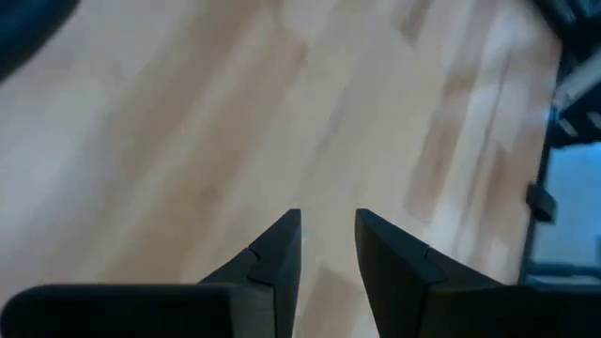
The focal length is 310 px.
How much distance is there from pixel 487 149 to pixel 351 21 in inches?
7.97

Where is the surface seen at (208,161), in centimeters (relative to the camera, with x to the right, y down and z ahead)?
(-6.0, -0.7, 19.6)

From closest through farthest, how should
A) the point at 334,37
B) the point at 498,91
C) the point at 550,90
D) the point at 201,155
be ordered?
the point at 201,155
the point at 334,37
the point at 498,91
the point at 550,90

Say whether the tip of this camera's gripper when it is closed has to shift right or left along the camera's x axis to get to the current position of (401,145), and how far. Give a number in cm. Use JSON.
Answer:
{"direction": "right", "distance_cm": 7.8}

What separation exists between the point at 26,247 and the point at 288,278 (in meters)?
0.156

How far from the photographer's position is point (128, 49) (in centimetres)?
18.1

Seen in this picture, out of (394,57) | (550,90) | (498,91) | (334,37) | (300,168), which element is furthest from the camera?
(550,90)

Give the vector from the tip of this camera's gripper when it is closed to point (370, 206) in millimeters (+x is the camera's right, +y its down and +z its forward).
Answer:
(45, 9, 140)

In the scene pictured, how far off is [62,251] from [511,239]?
1.300 feet

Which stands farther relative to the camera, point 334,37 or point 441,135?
point 441,135

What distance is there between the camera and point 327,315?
221 mm

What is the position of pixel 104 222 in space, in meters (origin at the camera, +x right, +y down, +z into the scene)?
(-0.109, 0.028, 0.167)

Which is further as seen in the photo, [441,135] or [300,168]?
[441,135]

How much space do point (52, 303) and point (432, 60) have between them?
1.107ft

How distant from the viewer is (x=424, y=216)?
10.86 inches

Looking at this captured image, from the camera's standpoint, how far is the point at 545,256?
0.353m

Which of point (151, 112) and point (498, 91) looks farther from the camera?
point (498, 91)

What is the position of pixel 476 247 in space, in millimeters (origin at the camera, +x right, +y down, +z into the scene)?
(175, 76, 303)

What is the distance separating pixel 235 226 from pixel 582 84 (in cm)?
48.0

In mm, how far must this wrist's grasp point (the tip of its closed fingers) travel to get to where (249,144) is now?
116

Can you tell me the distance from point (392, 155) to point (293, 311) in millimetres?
204

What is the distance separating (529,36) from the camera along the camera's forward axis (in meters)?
0.396

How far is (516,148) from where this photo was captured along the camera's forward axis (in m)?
0.354

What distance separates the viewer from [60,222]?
0.158 m

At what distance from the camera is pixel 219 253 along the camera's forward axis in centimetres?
19.2

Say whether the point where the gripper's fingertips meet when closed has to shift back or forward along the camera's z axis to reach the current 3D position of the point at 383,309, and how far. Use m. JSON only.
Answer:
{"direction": "back", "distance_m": 0.029}

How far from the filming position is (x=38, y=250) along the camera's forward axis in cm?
15.3
